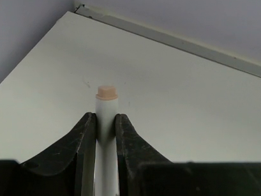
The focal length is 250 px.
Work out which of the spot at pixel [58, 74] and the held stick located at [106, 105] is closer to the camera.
the held stick located at [106, 105]
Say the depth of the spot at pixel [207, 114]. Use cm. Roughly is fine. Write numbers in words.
thirty-six centimetres
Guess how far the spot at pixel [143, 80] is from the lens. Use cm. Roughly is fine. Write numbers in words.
forty centimetres
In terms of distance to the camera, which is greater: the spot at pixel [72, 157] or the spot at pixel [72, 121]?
the spot at pixel [72, 121]
